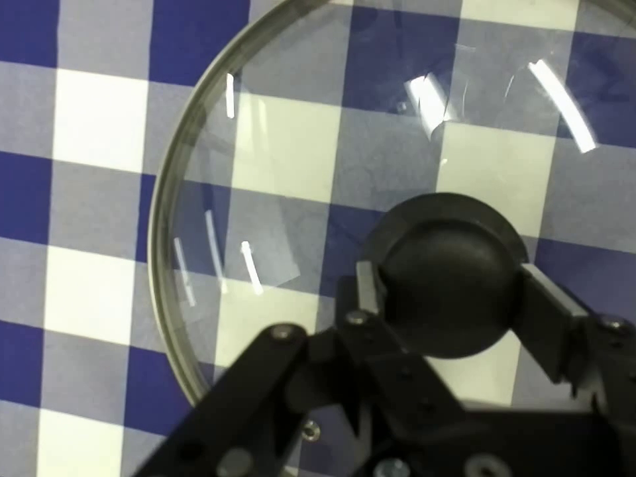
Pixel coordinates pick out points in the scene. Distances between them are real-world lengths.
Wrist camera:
The direct distance between the spot at pixel (x=565, y=283) and the spot at pixel (x=484, y=100) works out to 8.2 centimeters.
Seen from the camera, the spot at pixel (x=484, y=100) lies at a depth of 19.2 centimeters.
The spot at pixel (x=137, y=231) is more remote from the camera than the spot at pixel (x=565, y=283) by 3.8 centimeters.
The distance between the lens and the spot at pixel (x=246, y=99) is 21.2 centimeters.
The estimated depth of the spot at pixel (x=90, y=156) from the camera is 23.1 centimeters.
Measured from the camera, the spot at pixel (x=576, y=242) is 19.0 centimeters away.
